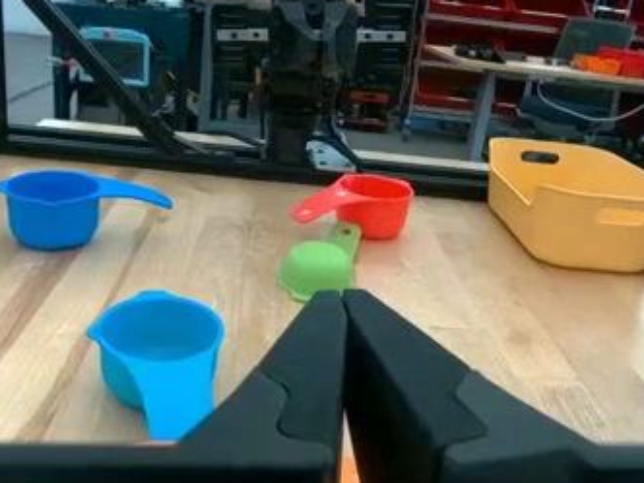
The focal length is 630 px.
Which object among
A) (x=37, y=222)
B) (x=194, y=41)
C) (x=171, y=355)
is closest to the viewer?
(x=171, y=355)

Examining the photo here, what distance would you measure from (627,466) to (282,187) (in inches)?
27.61

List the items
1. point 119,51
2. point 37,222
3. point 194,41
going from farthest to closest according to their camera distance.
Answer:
point 194,41
point 119,51
point 37,222

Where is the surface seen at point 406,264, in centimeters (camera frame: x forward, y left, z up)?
(57.8, -7.5, -2.0)

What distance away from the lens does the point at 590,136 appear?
12.886 feet

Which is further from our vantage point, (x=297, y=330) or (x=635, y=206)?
(x=635, y=206)

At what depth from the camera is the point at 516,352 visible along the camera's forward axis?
46.1 centimetres

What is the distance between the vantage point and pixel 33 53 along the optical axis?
3877 mm

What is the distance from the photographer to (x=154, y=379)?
31.3 centimetres

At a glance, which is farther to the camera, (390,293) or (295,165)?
(295,165)

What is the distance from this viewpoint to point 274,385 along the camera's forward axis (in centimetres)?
7.1

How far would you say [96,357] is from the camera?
1.261ft

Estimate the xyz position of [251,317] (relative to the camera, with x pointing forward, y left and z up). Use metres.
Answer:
(0.455, 0.052, -0.054)

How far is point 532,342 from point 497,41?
12.653ft

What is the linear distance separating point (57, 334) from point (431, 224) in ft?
1.349

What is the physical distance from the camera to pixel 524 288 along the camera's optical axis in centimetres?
56.2

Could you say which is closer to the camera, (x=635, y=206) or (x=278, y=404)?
(x=278, y=404)

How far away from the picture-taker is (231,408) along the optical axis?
0.214ft

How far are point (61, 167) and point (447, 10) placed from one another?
11.954 feet

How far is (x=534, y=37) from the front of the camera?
3957mm

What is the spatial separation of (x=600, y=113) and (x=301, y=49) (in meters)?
3.658

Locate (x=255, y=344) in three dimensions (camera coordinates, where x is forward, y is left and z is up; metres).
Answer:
(0.424, 0.046, -0.069)

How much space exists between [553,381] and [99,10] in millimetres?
2654
